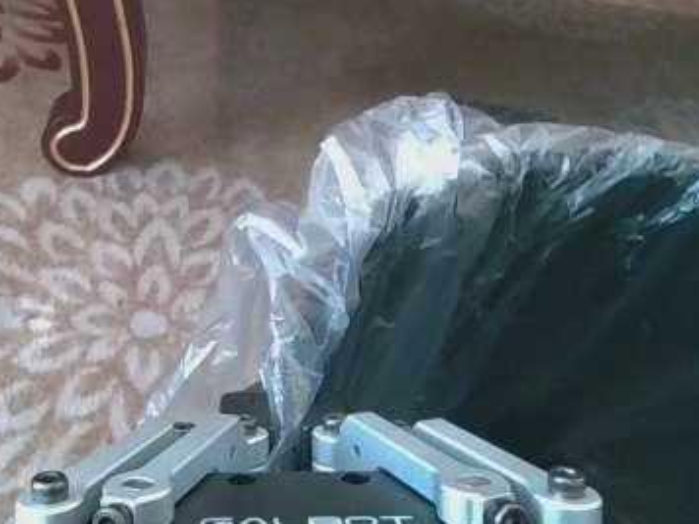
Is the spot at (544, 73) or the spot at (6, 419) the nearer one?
the spot at (6, 419)
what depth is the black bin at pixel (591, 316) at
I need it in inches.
10.8 in
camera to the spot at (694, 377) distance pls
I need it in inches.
10.9 in
